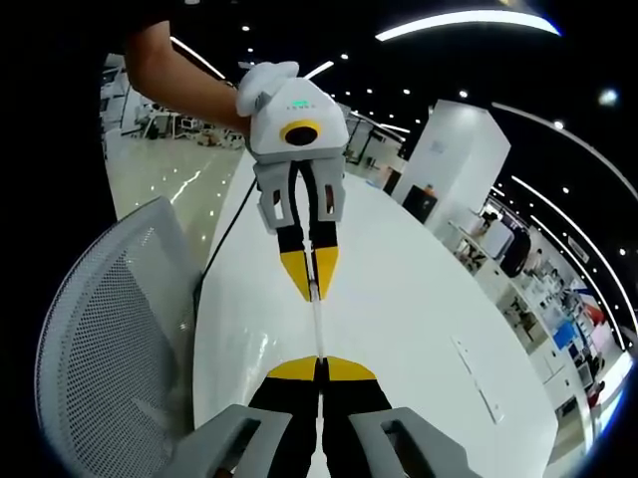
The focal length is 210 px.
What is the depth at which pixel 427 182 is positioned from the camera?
117.02 inches

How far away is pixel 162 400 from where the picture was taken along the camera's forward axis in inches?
6.37

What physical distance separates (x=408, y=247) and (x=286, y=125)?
0.828 meters

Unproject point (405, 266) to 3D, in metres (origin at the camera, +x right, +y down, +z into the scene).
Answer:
(0.296, 0.032, 0.689)

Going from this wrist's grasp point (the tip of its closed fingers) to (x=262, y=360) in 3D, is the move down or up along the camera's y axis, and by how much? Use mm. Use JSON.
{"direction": "down", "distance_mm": 94}

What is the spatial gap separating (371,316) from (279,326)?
0.205 metres

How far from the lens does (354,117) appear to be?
5.307 meters

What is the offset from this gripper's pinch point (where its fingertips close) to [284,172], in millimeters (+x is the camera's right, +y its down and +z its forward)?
(-42, -132, 54)

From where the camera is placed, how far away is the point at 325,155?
0.175m

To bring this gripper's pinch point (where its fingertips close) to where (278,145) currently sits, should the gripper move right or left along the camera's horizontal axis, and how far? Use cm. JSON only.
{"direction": "left", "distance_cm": 4.2}

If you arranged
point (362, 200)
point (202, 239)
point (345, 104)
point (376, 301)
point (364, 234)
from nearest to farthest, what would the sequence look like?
1. point (376, 301)
2. point (364, 234)
3. point (362, 200)
4. point (202, 239)
5. point (345, 104)

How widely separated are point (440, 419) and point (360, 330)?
257 millimetres

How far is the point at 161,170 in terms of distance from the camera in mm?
2474

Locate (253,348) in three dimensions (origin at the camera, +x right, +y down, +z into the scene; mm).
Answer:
(-96, 134, 284)

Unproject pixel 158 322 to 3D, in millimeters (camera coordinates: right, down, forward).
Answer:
(-220, 89, 221)

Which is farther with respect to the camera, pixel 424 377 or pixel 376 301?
pixel 376 301

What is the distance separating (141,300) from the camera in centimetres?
19.8

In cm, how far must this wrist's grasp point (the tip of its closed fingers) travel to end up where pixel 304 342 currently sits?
22.0

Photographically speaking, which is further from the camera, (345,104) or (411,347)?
(345,104)

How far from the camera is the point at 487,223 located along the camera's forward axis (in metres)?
2.324

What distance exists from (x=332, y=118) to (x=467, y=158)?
10.671ft

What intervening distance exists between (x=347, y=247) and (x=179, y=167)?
11.572 feet

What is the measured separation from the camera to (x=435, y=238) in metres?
1.186

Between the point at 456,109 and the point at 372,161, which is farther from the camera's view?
the point at 372,161

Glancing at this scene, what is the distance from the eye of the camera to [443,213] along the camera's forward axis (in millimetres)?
2731

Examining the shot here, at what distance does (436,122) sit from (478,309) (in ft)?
12.000

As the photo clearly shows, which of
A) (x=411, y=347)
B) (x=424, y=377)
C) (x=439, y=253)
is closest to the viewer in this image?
(x=424, y=377)
